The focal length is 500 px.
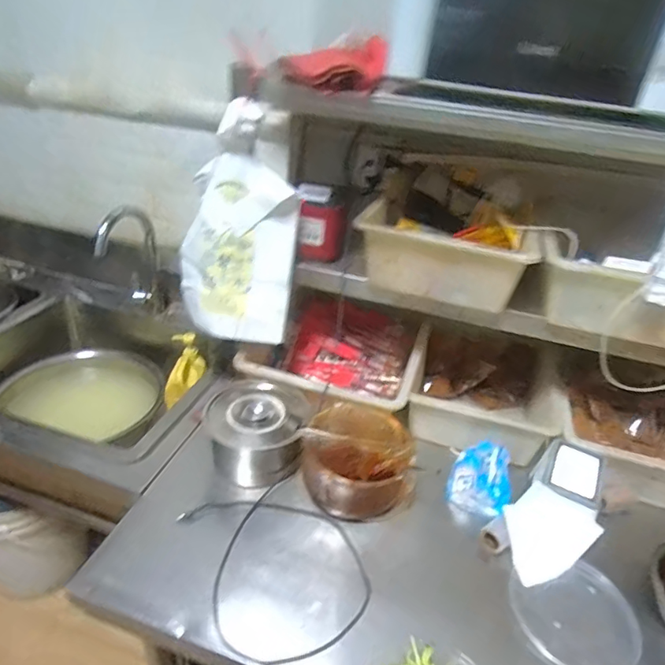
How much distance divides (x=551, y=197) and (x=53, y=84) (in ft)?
3.90

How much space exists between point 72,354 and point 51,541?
681 millimetres

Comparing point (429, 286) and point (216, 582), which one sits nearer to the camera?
point (216, 582)

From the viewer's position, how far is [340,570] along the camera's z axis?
2.366 ft

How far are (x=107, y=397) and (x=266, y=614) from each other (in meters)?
0.93

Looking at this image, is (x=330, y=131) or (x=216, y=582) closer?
(x=216, y=582)

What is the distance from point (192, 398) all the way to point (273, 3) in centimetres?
85.9

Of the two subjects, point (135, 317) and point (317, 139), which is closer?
point (317, 139)

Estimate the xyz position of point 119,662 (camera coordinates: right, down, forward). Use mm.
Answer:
(-600, 929, 1402)

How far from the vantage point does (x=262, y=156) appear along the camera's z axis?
1092 millimetres

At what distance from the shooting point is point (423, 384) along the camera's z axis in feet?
3.64

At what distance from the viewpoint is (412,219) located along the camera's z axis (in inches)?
35.55

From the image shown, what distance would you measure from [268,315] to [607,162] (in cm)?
60.9

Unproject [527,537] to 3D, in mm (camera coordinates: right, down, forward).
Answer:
(297, 312, 757)

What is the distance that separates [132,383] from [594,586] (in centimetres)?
119.3

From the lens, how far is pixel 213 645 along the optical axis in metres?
0.62

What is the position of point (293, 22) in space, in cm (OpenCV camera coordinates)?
(-8.4, -67.1, 107.8)

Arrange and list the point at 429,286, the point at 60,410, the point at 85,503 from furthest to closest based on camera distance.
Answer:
the point at 60,410 > the point at 85,503 > the point at 429,286

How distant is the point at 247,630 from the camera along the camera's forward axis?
2.082 feet

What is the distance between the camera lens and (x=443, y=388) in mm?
1107

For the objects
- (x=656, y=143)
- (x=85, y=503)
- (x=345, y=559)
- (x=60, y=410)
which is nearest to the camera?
(x=656, y=143)

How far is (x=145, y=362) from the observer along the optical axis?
1.42 meters

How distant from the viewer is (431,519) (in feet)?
2.69
